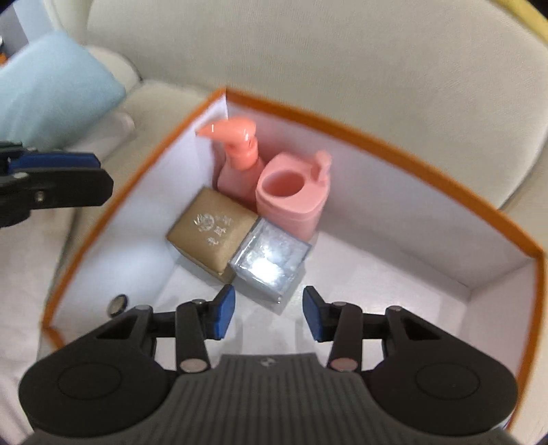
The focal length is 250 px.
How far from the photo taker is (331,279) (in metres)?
0.228

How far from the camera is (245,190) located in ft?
0.731

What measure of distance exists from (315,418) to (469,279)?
26.6cm

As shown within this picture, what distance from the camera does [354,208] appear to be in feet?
0.774

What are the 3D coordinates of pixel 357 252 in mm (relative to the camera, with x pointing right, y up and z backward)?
(84, -21, -238)

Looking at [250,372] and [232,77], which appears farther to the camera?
[232,77]

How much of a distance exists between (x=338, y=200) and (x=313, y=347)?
0.137 metres

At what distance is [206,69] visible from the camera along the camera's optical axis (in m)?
0.302

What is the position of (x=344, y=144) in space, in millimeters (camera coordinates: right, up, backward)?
(56, 66, -183)

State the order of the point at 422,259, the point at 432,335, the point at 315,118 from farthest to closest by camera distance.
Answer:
1. the point at 422,259
2. the point at 315,118
3. the point at 432,335

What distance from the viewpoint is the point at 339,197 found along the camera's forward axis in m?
0.235

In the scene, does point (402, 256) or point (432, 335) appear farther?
point (402, 256)

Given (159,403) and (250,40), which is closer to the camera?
(159,403)

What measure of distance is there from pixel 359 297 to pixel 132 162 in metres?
0.311

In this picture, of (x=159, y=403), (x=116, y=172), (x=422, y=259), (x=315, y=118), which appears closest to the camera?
(x=159, y=403)

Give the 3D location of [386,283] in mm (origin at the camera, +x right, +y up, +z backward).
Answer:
(111, -50, -226)

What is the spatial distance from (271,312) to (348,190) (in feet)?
0.424

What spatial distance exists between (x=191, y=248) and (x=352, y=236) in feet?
0.496

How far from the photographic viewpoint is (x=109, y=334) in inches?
2.60

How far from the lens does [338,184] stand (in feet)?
0.728

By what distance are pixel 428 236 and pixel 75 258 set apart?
29.5cm

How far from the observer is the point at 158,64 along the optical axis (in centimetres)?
29.6

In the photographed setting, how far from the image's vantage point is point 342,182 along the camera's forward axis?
0.714ft
